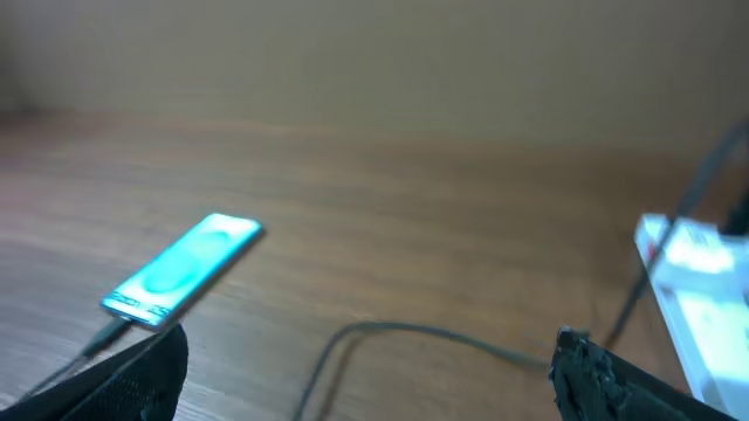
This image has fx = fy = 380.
Q: Would the hand remain short of the phone near (152,298) following a 0.082 m forward move along its axis? (Y/N)
A: Y
Q: For alignment with the phone near (152,298), is a left correction of the hand required? (Y/N)
A: Y
